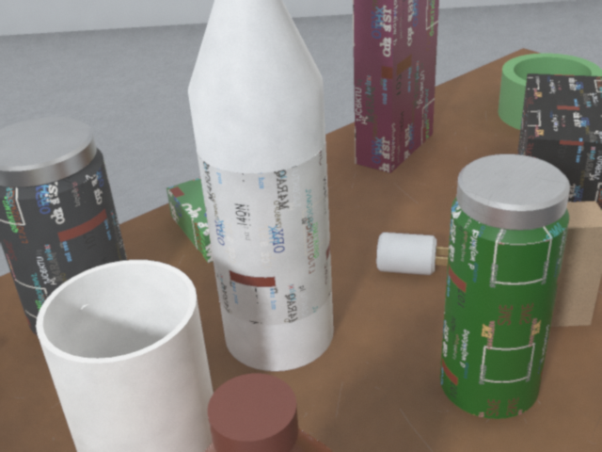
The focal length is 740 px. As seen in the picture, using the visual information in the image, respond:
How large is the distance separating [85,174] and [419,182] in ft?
1.068

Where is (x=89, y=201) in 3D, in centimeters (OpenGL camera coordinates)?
(-13.4, 1.5, -46.9)

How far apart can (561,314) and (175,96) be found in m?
2.074

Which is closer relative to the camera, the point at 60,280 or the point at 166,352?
the point at 166,352

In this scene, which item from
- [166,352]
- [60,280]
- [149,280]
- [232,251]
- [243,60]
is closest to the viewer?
[166,352]

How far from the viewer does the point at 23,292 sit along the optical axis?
19.54 inches

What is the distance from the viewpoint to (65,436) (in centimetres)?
45.1

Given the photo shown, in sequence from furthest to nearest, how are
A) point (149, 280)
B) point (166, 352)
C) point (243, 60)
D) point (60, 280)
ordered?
point (60, 280) → point (149, 280) → point (243, 60) → point (166, 352)

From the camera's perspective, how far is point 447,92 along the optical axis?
83.8 centimetres

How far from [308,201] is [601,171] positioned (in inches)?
10.67

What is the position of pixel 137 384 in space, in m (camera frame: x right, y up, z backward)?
(-0.077, -0.075, -0.349)

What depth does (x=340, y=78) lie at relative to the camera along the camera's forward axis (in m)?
2.475

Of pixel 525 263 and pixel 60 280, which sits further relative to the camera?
pixel 60 280

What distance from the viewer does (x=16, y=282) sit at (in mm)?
497

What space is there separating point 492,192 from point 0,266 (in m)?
1.529

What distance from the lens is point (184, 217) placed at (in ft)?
2.005

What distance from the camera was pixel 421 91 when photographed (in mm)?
701

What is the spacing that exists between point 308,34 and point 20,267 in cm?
250.3

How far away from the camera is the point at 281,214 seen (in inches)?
16.55

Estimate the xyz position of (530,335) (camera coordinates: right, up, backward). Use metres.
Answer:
(0.125, -0.060, -0.402)

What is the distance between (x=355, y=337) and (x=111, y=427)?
19.8 centimetres

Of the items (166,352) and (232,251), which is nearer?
(166,352)

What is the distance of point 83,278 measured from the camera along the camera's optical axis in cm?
39.5
